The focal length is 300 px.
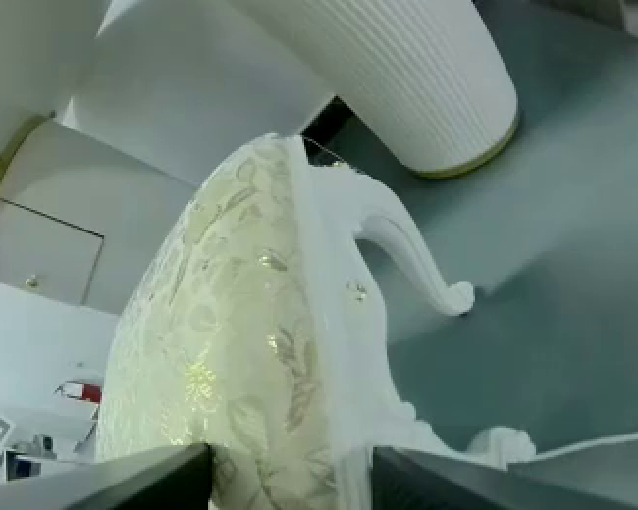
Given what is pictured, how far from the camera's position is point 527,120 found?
0.51 m

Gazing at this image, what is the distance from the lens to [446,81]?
1.419 ft

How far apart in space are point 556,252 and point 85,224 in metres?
0.79

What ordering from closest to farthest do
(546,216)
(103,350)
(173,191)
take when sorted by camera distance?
(546,216) < (173,191) < (103,350)

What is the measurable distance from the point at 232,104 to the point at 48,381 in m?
2.17

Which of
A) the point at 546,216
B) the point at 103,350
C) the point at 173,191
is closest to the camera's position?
the point at 546,216

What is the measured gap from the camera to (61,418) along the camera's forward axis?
1.83 meters

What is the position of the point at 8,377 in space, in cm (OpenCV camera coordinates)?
(-215.9, 76.9, 130.0)

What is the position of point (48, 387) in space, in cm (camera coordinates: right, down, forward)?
(-196.2, 89.5, 148.9)

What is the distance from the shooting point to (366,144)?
82.7cm

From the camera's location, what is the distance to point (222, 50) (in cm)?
72.6

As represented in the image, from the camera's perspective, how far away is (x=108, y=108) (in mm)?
715

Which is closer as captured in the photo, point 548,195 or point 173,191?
point 548,195

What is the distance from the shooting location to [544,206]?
42.4cm

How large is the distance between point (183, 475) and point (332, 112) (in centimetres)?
100.5

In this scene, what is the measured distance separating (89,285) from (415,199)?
27.46 inches

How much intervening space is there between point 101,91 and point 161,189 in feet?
1.38

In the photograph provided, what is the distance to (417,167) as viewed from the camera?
0.61 m

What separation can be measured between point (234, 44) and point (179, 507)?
94.6 cm

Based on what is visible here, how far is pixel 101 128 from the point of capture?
2.426ft

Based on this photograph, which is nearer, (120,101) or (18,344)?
(120,101)

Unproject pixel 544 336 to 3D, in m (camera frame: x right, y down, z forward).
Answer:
(0.309, 0.098, 0.349)

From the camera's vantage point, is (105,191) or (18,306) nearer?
(105,191)
